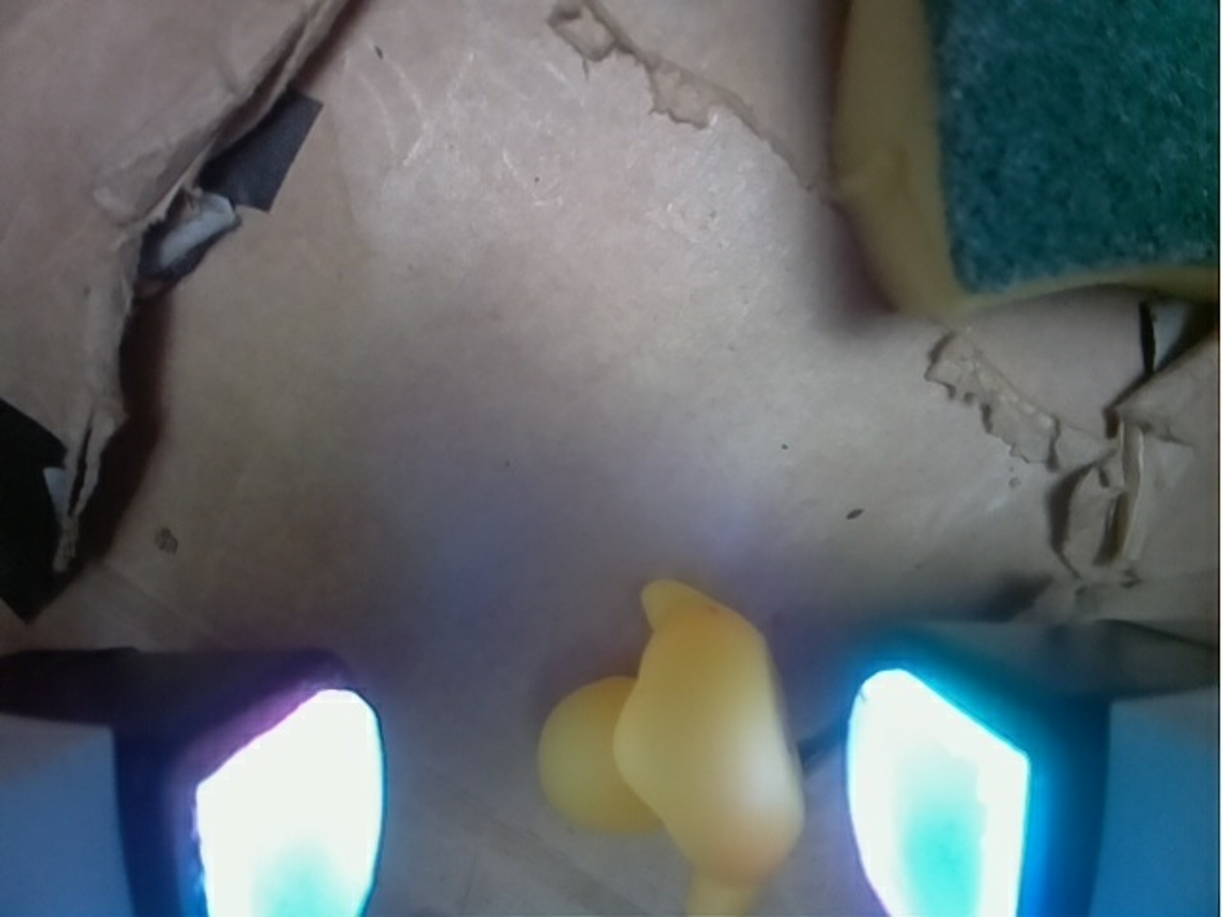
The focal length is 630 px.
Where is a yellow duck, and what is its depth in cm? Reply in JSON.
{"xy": [680, 746], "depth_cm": 6.0}
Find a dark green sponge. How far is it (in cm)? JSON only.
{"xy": [1075, 104], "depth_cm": 4.4}
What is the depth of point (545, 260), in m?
0.072
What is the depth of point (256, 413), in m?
0.074
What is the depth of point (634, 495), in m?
0.078
